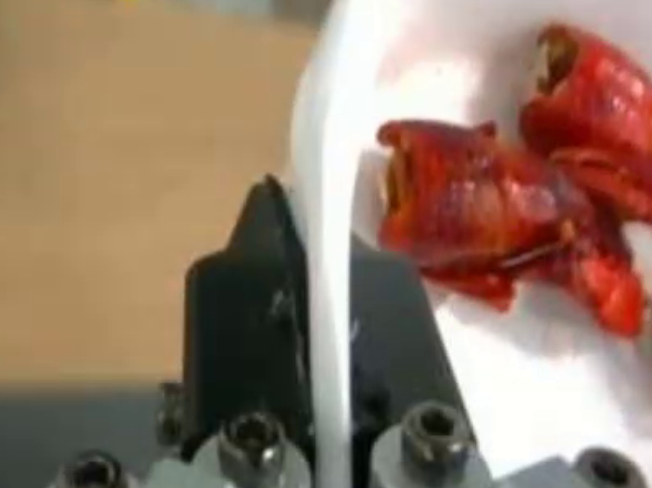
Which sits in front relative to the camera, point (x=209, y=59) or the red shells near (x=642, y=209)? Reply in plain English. Of point (x=209, y=59) and the red shells near (x=642, y=209), the one in front from the camera's view is the red shells near (x=642, y=209).
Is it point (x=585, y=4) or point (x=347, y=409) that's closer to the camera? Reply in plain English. Comparing how far point (x=585, y=4) and point (x=347, y=409) are from the camera, the nearer is point (x=347, y=409).
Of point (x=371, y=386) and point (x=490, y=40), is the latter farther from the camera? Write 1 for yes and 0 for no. 1
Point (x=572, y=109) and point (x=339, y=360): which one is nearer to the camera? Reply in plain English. Of point (x=572, y=109) and point (x=339, y=360), the one in front from the camera's view is point (x=339, y=360).
